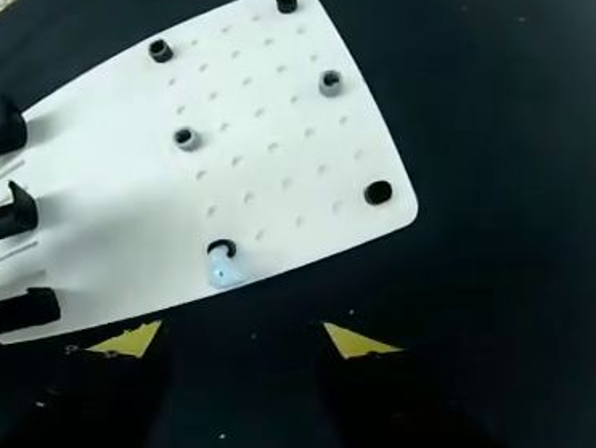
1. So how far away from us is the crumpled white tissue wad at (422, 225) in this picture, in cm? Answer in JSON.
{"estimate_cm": null}
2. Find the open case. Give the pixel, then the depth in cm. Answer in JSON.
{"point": null, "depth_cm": null}
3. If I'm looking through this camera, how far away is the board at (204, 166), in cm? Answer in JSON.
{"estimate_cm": 17}
